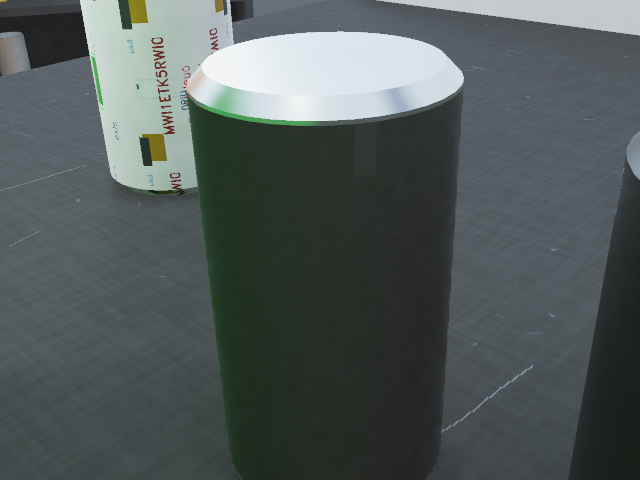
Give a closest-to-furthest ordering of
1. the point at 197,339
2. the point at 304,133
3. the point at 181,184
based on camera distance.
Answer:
the point at 304,133, the point at 197,339, the point at 181,184

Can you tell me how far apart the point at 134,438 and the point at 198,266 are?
0.11 metres

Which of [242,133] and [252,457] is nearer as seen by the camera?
[242,133]

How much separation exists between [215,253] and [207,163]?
0.02 meters

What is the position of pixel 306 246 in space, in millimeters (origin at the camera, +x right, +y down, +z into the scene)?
(-3, 1, 162)

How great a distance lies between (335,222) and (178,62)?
0.771ft

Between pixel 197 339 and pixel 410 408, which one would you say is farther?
pixel 197 339

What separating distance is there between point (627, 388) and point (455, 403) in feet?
0.32

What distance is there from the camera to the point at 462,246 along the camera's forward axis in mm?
344

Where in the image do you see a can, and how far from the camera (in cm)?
(329, 248), 16.2 cm

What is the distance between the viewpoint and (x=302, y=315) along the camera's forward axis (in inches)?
6.75

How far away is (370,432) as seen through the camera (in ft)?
0.62

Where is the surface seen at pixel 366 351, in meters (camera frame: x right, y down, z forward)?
(0.011, 0.027, 0.177)

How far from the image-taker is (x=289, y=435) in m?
0.19

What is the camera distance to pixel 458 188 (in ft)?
1.31

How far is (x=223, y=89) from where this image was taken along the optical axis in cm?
15.8

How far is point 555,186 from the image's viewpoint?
39.9 cm

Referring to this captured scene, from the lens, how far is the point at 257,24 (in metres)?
0.79
